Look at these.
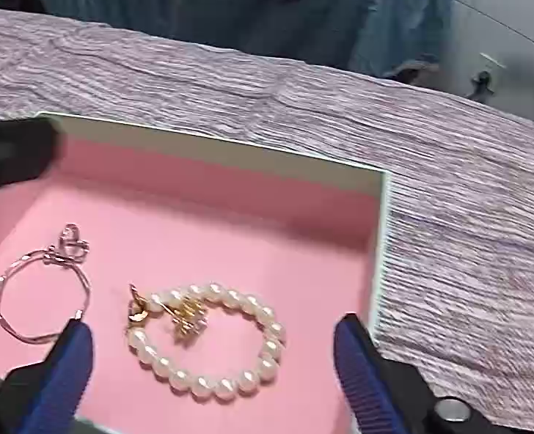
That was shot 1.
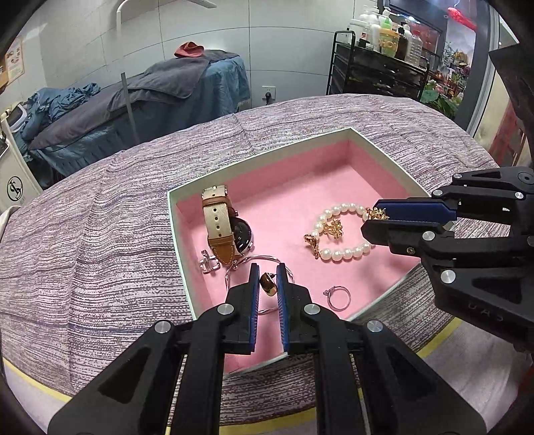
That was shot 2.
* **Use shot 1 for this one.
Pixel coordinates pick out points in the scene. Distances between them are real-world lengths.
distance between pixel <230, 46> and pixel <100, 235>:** 691 millimeters
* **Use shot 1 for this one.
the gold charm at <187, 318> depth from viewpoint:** 197 millimeters
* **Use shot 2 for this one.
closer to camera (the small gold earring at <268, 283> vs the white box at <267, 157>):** the small gold earring
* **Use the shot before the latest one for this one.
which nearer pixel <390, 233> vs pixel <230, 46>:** pixel <390, 233>
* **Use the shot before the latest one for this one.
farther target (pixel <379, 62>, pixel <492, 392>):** pixel <379, 62>
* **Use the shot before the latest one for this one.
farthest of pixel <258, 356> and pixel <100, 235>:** pixel <100, 235>
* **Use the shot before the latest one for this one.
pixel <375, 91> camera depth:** 365 millimeters
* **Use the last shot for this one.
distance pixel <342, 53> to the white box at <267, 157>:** 891 millimeters
